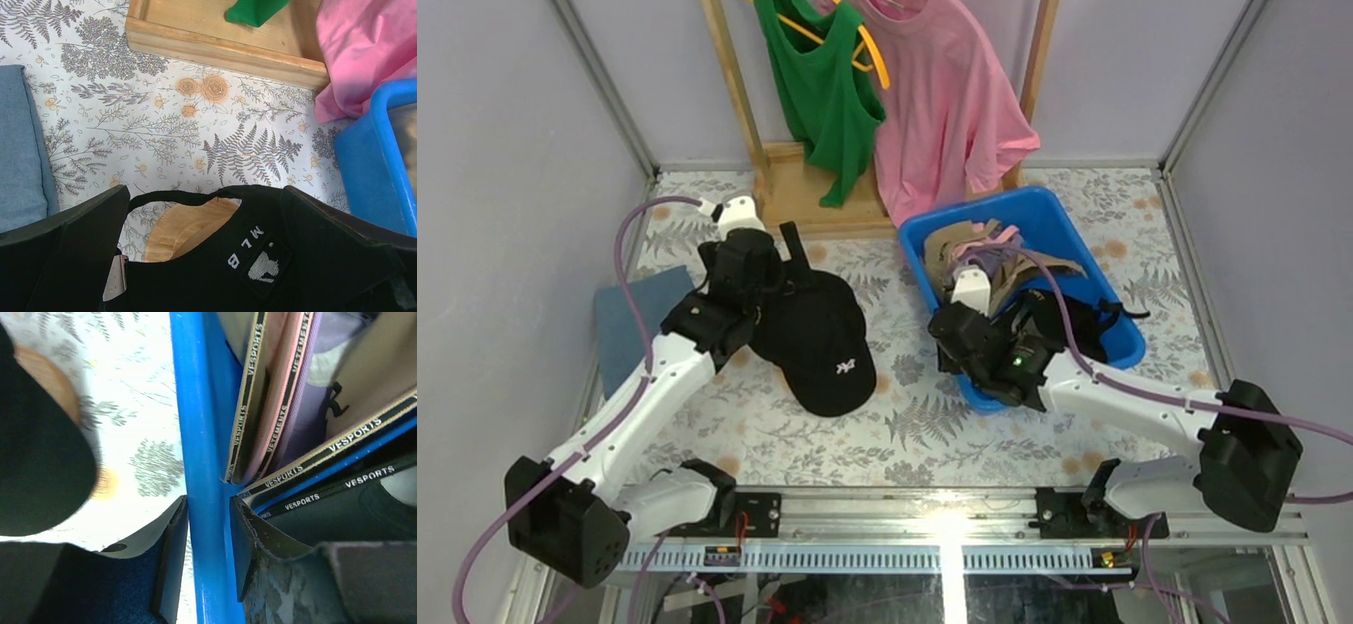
- camera-to-pink fabric cap at <287, 383> distance: 11.1 cm
- depth reading for pixel <129, 436>: 26.3 cm
- the bright blue cap at <339, 467> camera range: 11.9 cm
- depth to the blue plastic bin at <198, 429>: 13.6 cm
- pixel <193, 380> / pixel <129, 516> distance: 17.5 cm
